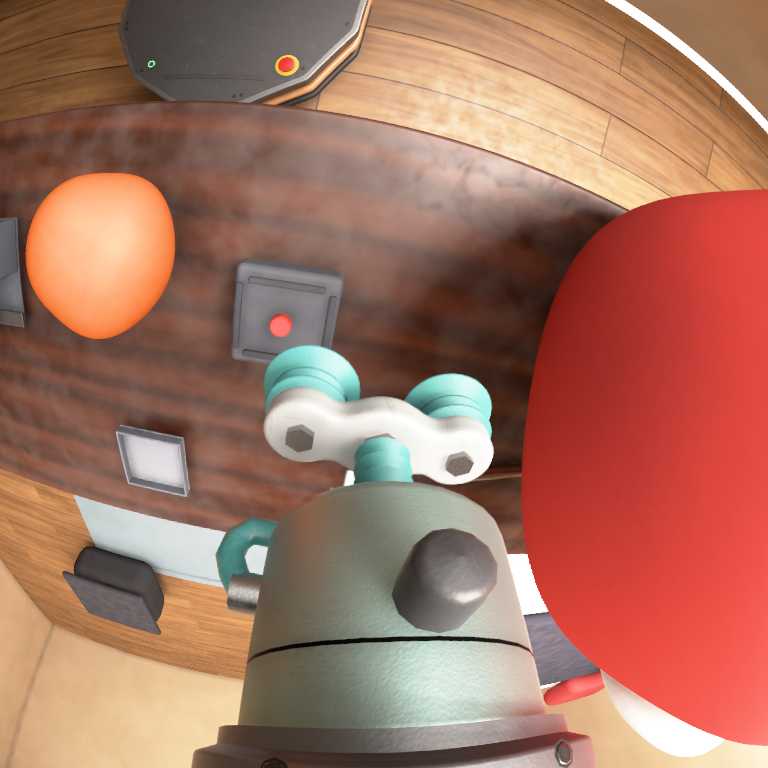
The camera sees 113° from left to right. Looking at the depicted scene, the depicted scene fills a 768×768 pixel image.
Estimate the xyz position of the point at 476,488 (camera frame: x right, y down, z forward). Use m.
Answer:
(0.119, 0.134, 0.479)

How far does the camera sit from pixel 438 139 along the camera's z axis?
0.916 feet

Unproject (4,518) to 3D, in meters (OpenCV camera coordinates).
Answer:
(-2.406, 0.853, 1.527)

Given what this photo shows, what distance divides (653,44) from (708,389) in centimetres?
144.6

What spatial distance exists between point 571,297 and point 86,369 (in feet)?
1.544

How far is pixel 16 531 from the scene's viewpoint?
5.207ft

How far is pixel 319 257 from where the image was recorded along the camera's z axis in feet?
1.064

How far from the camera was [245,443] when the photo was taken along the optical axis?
1.369 feet

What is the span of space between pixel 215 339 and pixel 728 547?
1.309 feet

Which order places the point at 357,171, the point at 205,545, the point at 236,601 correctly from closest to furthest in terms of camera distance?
the point at 236,601 < the point at 357,171 < the point at 205,545

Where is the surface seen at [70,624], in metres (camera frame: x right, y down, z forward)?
(-2.877, 2.207, 2.265)

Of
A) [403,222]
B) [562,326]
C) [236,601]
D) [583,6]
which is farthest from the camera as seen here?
[583,6]

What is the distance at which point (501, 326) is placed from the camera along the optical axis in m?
0.369

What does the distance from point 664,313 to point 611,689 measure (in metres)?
0.271

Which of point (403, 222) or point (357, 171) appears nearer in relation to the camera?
point (357, 171)

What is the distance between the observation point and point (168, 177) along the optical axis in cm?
27.2

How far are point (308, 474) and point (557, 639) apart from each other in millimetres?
1330

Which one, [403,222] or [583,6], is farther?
[583,6]

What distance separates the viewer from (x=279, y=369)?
0.123 meters

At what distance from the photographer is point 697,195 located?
0.548ft

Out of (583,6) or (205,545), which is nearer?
(583,6)

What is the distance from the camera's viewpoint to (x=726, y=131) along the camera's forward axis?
0.816m

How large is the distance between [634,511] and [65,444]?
59.9 cm
